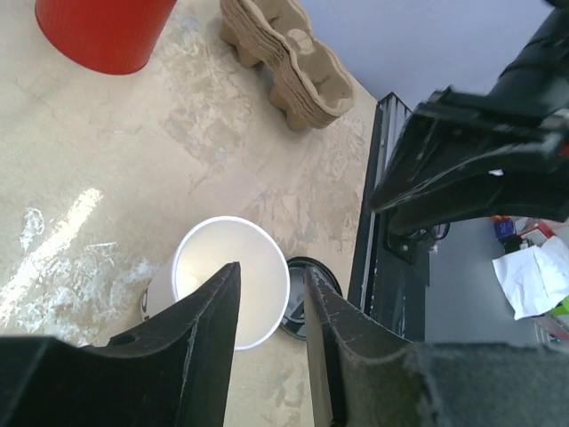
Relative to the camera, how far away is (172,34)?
423mm

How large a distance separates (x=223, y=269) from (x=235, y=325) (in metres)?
0.02

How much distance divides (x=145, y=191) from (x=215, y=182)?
0.258 ft

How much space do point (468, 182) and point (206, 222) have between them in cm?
19.4

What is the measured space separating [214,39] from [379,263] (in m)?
0.39

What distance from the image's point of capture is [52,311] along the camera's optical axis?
0.25m

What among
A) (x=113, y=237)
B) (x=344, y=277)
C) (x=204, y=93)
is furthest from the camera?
(x=344, y=277)

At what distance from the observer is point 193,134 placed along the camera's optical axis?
38.7cm

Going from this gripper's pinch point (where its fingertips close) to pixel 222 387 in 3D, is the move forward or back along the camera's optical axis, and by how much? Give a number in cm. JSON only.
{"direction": "back", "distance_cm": 4.1}

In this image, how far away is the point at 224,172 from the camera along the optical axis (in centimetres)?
39.6

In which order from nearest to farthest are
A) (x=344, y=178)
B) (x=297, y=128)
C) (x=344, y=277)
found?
(x=344, y=277) < (x=297, y=128) < (x=344, y=178)

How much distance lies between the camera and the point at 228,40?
472mm

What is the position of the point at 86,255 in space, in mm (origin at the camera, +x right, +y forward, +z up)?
(-164, 277, -32)

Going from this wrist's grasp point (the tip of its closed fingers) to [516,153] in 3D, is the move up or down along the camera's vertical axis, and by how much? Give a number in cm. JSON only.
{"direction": "up", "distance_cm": 6.1}

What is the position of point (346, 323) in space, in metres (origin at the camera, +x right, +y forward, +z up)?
(0.014, 0.085, -0.026)

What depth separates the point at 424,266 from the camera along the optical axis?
57.3 cm

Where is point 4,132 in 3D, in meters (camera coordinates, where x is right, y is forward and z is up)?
(-0.228, 0.272, 0.067)

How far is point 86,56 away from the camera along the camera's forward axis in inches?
12.79

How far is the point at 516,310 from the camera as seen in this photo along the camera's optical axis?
72.2 centimetres

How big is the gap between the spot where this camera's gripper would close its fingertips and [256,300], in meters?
0.13

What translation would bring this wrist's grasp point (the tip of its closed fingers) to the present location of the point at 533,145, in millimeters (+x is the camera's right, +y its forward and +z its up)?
(147, 46, 65)

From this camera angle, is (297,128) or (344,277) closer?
(344,277)

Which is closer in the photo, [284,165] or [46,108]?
[46,108]

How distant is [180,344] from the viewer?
0.226 ft

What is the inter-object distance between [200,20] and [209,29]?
15 millimetres

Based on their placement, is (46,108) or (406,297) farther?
(406,297)

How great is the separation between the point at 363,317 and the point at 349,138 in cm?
53.1
